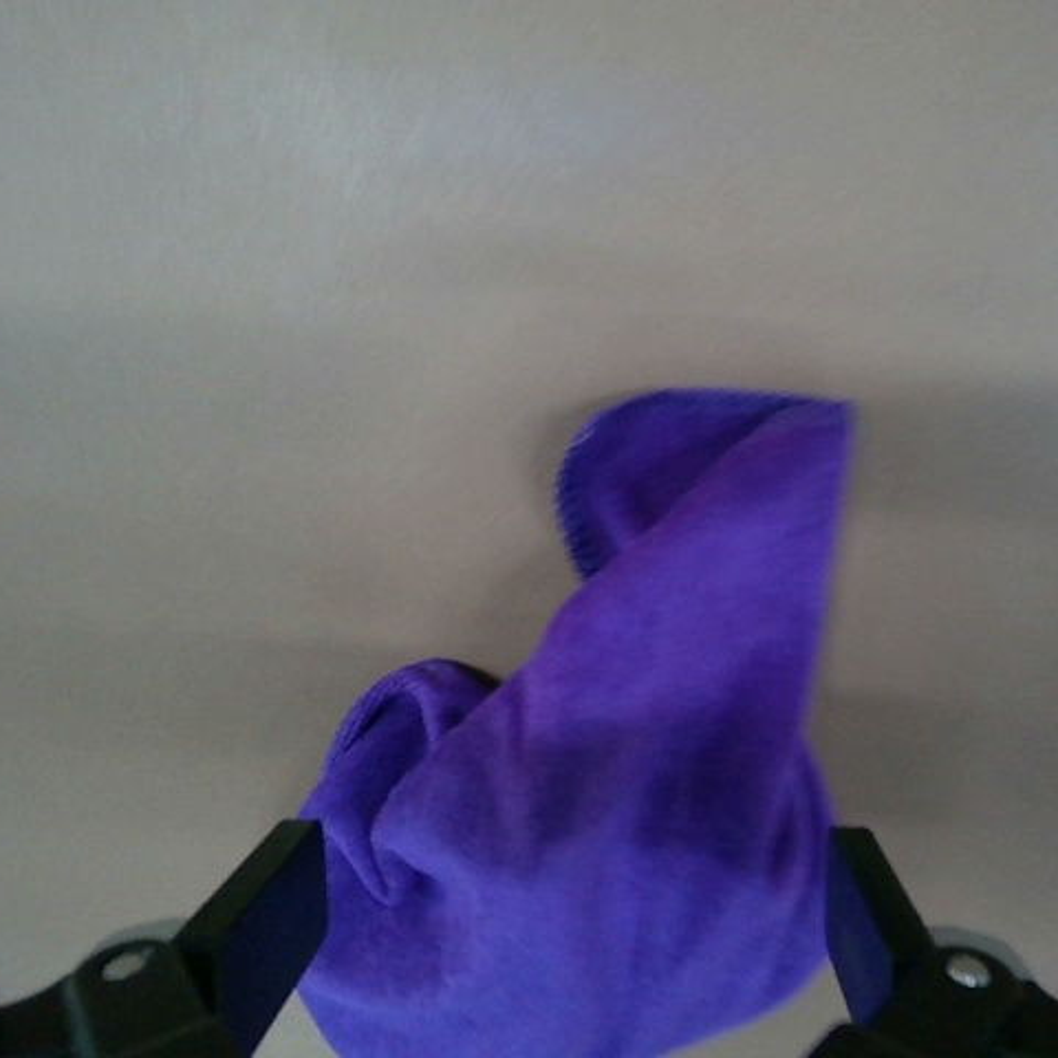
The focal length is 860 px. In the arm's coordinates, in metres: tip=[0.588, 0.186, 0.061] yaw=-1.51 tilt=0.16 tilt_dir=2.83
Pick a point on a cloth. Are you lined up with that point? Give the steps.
Cloth: pixel (578, 849)
Going straight down, the gripper lands at: (599, 760)
Error right in the picture ≈ -0.004 m
Error up in the picture ≈ -0.022 m
Picture right, in the arm's axes = (cos(yaw), sin(yaw)) = (cos(-1.51), sin(-1.51)) = (0.061, -0.998)
Picture up, in the arm's axes = (-sin(yaw), cos(yaw)) = (0.998, 0.061)
Move = error right × picture right + error up × picture up = -0.004 × (0.061, -0.998) + (-0.022) × (0.998, 0.061) = (-0.022, 0.003) m
New position = tip + move = (0.588, 0.186) + (-0.022, 0.003) = (0.566, 0.189) m
Length of the move = √((-0.022)² + 0.003²) = 0.022 m
Lined up (within 0.02 m)? 0.022 ≥ 0.02, so no
